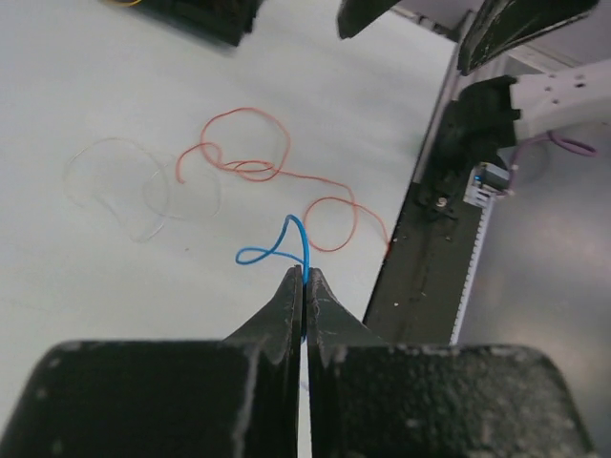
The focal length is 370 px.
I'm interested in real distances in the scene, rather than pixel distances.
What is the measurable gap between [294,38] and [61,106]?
0.361 m

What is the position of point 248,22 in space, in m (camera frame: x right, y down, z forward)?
(-0.092, -0.320, 0.565)

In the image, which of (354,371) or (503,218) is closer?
(354,371)

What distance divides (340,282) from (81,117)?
42.0 cm

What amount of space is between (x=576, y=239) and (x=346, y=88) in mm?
441

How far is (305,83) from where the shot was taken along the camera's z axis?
23.03 inches

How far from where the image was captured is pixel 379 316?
0.500 meters

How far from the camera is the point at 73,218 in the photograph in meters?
0.469

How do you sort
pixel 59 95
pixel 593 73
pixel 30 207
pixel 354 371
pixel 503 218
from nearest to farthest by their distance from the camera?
pixel 354 371
pixel 593 73
pixel 30 207
pixel 59 95
pixel 503 218

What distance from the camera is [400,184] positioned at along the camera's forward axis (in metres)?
0.564

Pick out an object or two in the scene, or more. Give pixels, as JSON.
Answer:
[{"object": "blue cable", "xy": [287, 246]}]

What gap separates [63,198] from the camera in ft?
1.554

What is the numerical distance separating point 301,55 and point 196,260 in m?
0.366

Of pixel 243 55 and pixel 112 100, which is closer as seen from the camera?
pixel 112 100

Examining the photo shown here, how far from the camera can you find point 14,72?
1.674 ft

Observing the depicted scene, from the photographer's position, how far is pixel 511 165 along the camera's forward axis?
606 mm

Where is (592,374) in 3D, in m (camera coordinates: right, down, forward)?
(0.409, 0.205, 0.532)

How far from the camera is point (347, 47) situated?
0.620 meters
